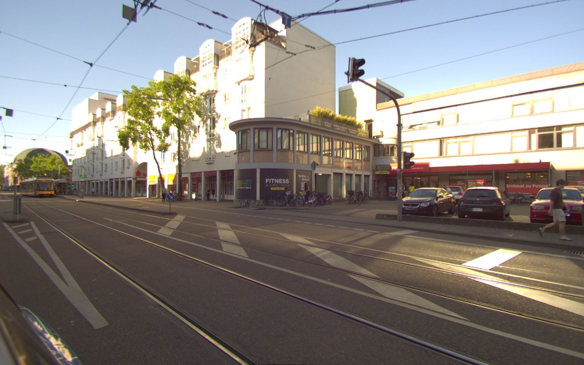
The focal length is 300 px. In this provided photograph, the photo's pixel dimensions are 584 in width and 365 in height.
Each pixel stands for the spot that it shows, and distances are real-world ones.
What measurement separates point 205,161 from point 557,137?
112ft

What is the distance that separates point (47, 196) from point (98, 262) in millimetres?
57730

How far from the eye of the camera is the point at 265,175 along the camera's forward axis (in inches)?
907

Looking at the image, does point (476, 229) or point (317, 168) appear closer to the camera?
point (476, 229)

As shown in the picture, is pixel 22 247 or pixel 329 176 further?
pixel 329 176

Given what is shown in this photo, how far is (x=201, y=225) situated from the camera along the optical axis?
21398 mm

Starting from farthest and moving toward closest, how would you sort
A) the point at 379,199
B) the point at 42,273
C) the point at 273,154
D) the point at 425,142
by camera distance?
the point at 379,199 → the point at 425,142 → the point at 273,154 → the point at 42,273

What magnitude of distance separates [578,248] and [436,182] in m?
19.6

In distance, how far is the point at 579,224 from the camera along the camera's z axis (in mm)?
10636

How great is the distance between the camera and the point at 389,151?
3295cm

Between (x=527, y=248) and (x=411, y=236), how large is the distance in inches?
160

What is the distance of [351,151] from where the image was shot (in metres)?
29.9

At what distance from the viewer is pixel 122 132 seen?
56044mm

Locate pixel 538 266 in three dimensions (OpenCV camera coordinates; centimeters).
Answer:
(727, 239, 880)

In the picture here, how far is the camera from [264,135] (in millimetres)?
22689

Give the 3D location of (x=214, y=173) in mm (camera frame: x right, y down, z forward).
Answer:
(-8503, -934, 35389)

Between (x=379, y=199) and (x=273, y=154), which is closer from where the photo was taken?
(x=273, y=154)

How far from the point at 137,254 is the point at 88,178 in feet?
247

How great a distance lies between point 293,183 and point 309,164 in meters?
2.52

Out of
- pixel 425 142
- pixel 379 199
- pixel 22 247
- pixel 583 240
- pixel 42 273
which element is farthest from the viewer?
pixel 379 199

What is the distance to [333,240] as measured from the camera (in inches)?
545

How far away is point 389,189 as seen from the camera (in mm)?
34438

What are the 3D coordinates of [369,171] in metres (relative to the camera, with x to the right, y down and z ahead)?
(8.81, -1.03, 32.79)
